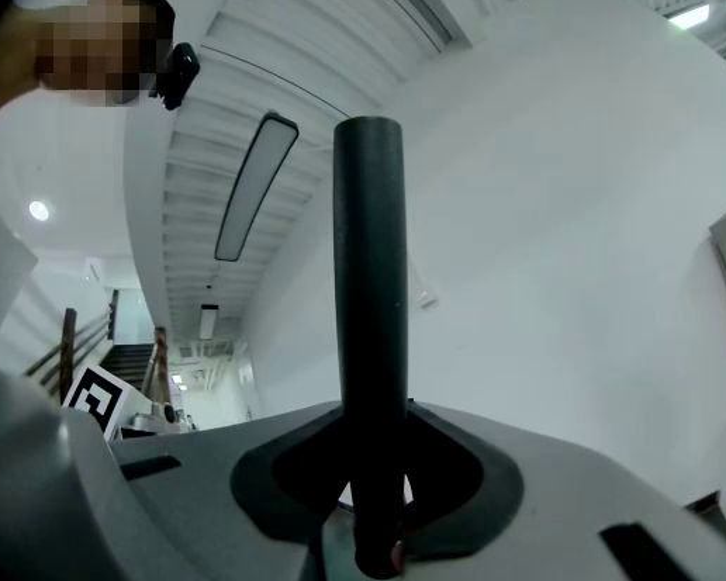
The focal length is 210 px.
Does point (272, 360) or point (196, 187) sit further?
point (272, 360)

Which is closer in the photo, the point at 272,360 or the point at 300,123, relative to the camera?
the point at 300,123

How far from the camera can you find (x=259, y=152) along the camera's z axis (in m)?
0.951

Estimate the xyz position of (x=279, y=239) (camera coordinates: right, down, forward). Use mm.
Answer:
(-861, -514, 2089)

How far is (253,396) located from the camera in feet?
9.219

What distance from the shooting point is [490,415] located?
68.6cm

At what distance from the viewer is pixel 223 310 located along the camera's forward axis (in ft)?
9.389

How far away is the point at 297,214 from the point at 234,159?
736 mm

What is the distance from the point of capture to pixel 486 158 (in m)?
0.735

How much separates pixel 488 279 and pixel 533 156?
0.535m

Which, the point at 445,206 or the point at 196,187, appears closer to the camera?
the point at 445,206

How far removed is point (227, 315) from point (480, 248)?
3487mm

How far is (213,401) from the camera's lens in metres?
4.793

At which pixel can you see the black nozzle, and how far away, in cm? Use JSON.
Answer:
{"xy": [369, 279], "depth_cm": 8.5}

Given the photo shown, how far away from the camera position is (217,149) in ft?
3.669

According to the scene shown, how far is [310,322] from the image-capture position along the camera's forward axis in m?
1.650

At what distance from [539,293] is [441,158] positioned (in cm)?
76.4

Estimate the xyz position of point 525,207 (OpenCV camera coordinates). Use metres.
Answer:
(0.603, -0.315, 0.633)
